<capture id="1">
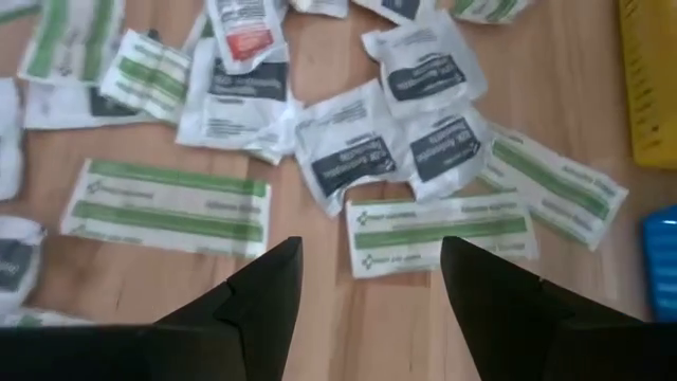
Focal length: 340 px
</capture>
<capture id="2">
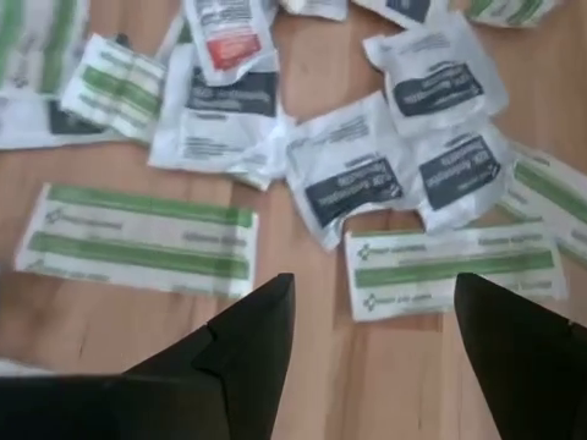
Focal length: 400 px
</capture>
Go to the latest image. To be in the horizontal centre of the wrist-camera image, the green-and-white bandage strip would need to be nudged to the right.
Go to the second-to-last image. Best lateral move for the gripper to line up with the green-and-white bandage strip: left.
